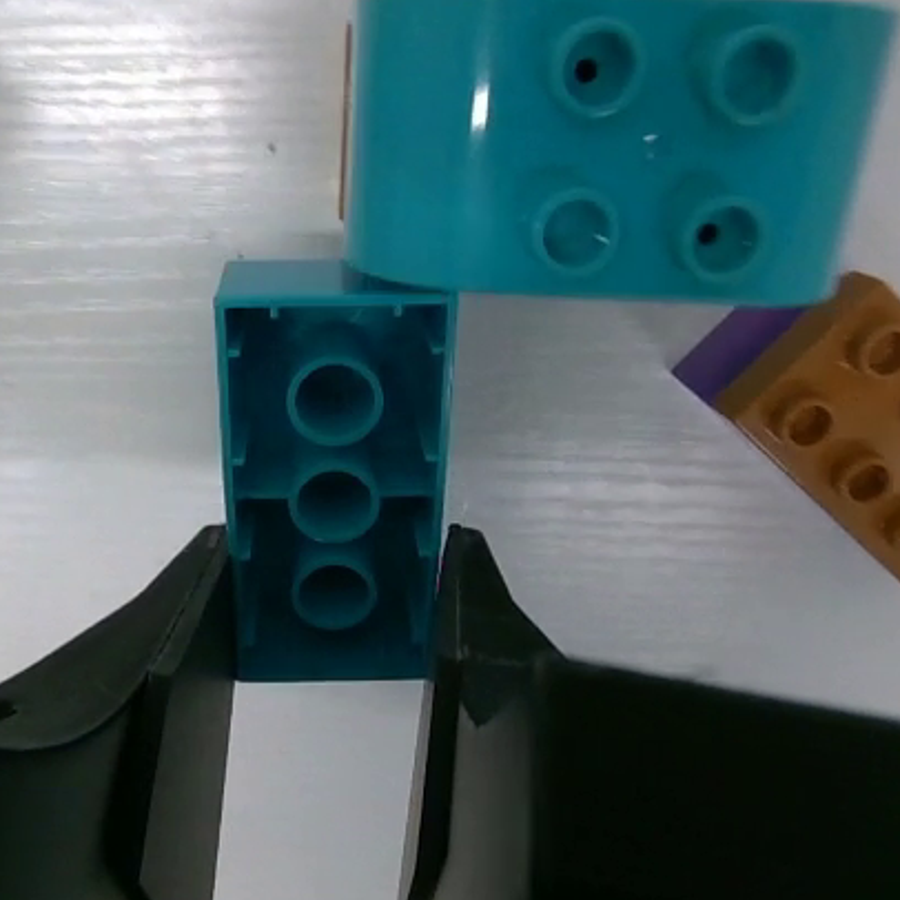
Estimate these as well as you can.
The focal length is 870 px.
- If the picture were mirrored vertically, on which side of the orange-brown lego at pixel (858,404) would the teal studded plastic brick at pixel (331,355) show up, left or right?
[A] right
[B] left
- B
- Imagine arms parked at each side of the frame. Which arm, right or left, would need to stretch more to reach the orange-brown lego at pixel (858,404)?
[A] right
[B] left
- B
